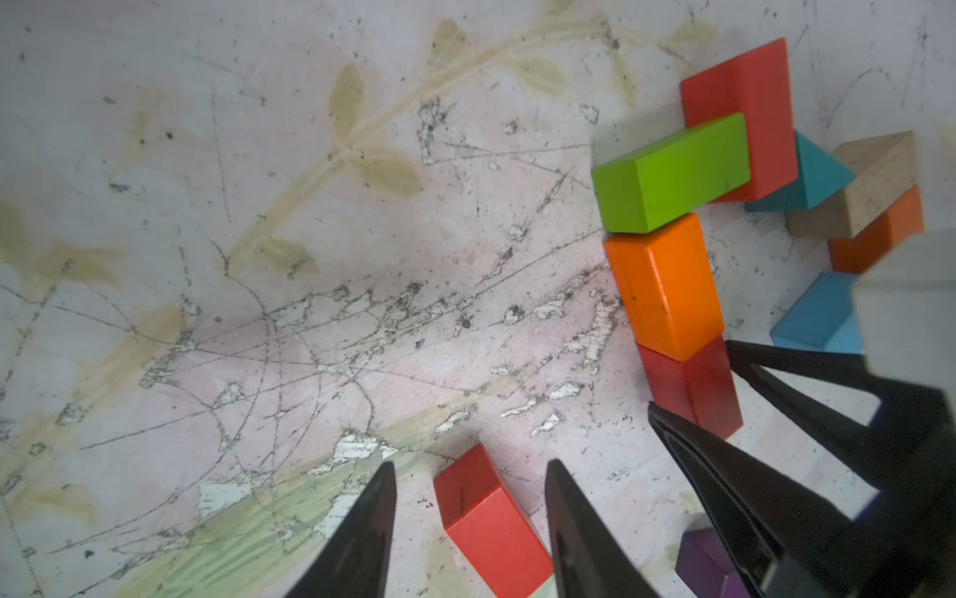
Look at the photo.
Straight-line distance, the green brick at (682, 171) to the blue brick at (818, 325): 151 millimeters.
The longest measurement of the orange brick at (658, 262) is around 61 millimeters.
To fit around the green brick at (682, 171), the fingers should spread 32 millimeters.
